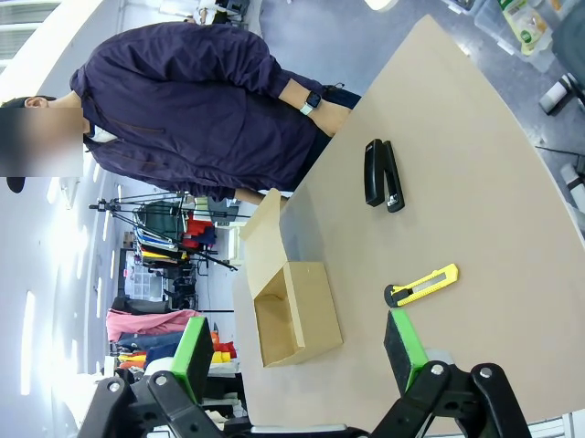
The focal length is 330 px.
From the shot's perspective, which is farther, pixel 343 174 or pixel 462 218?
pixel 343 174

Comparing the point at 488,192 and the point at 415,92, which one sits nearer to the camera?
the point at 488,192

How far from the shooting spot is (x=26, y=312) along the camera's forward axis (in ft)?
8.403

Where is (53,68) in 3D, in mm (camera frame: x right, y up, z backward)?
(-2578, 1687, -2614)

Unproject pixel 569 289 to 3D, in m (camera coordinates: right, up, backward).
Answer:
(0.283, -0.066, -0.251)

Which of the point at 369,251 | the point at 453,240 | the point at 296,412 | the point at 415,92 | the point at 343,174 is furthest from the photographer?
the point at 296,412

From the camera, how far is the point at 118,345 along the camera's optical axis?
6.383ft

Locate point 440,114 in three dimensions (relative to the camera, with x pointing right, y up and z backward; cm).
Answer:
(21.4, 16.1, -43.1)

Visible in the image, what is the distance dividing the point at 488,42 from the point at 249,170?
128.4 cm

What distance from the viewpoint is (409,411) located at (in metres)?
0.078

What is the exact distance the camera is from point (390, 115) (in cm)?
53.0

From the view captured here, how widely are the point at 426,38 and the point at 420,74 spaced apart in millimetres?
65

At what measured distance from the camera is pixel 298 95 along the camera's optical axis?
29.59 inches

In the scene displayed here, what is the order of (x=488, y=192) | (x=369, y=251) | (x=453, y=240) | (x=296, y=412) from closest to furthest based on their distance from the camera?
(x=488, y=192) < (x=453, y=240) < (x=369, y=251) < (x=296, y=412)

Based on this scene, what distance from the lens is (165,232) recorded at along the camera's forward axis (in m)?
4.568

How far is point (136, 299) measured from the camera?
2.222 m

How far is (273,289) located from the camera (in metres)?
0.793

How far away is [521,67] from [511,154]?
116.0cm

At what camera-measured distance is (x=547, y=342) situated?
0.863 ft

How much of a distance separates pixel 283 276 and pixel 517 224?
51.7 cm

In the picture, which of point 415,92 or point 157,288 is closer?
point 415,92

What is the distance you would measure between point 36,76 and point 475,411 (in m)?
3.824

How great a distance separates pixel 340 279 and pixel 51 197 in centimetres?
425.0
